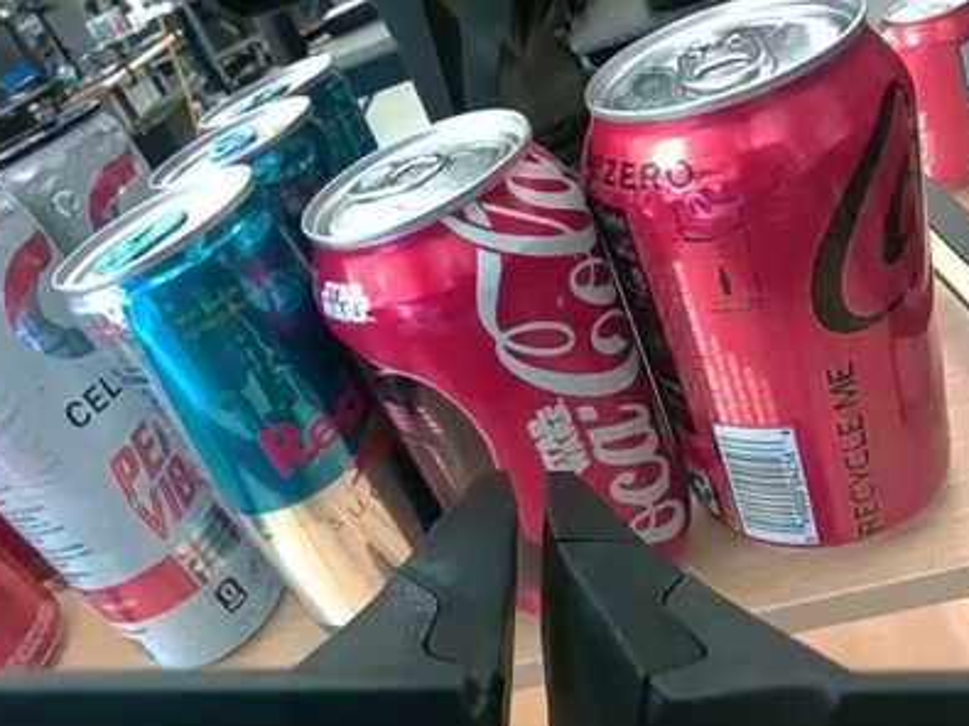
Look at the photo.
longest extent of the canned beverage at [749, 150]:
12.3 cm.
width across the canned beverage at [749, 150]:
6.1 cm.
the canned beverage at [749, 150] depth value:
13.9 cm.
